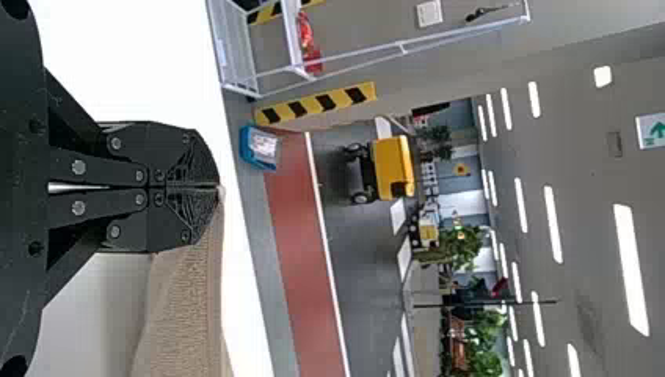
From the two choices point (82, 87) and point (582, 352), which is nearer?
point (82, 87)

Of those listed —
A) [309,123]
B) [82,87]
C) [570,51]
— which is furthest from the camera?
[309,123]

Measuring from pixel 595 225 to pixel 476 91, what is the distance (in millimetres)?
2881

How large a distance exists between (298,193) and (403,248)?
514.8cm

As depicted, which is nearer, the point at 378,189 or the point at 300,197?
the point at 300,197

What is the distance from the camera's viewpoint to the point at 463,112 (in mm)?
9662

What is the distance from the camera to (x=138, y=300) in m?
0.351

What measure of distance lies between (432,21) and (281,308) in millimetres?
1925

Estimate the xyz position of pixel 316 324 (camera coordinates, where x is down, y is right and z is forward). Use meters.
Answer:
(1.079, -0.131, 2.664)

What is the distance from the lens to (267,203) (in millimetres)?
2240

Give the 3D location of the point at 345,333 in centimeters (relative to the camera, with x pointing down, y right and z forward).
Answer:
(141.4, 12.7, 326.7)

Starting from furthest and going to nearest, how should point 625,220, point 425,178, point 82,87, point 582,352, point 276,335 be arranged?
point 425,178
point 582,352
point 625,220
point 276,335
point 82,87

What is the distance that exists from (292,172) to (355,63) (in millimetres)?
1062

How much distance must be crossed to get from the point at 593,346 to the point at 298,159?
4.900 m

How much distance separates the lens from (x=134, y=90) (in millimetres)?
381

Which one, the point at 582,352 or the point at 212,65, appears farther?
the point at 582,352

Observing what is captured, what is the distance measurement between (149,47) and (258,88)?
1801mm

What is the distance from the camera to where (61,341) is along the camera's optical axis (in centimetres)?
28.2

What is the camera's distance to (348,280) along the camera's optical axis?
3.613 metres

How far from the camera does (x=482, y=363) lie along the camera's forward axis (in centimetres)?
978.4

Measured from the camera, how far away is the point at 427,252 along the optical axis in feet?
27.879

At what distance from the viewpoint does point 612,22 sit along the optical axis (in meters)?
1.562

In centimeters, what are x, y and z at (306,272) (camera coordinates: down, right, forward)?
(66.7, -20.3, 265.6)
